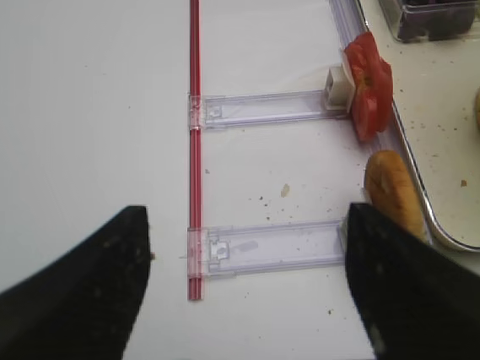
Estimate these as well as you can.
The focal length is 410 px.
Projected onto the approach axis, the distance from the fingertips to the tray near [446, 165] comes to 20.6 centimeters.
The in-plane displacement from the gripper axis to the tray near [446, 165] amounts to 16.6 centimeters to the right and 7.5 centimeters down.
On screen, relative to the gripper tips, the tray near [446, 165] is higher.
